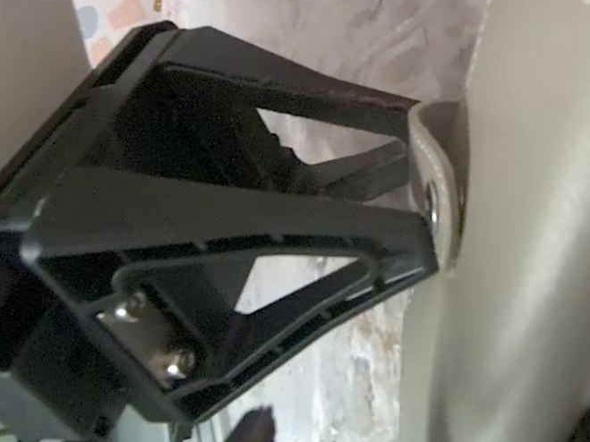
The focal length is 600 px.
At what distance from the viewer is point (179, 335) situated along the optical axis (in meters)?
0.155

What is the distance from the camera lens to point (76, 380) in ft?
0.525

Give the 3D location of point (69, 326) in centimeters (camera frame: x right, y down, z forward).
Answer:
(-4.9, 2.0, 15.7)

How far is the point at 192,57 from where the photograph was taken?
0.166 metres

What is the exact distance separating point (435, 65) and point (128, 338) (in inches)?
3.83

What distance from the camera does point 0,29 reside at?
139 mm

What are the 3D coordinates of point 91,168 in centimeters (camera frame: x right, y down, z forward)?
(-4.2, -1.2, 14.1)

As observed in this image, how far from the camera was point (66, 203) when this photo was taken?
135 mm

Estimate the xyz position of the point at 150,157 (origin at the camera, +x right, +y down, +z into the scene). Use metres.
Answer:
(-0.035, -0.017, 0.164)

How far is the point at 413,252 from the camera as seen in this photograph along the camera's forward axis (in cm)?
12.4

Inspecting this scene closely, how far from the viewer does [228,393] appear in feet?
0.520

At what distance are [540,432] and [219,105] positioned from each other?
4.58 inches

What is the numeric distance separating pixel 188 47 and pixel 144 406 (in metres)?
0.084

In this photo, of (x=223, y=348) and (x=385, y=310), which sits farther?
(x=385, y=310)

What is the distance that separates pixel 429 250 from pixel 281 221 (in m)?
0.031

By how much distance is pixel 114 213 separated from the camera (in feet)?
0.432

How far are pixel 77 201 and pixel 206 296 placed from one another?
0.120ft

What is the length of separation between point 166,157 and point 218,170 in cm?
2.1

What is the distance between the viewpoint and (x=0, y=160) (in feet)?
0.503
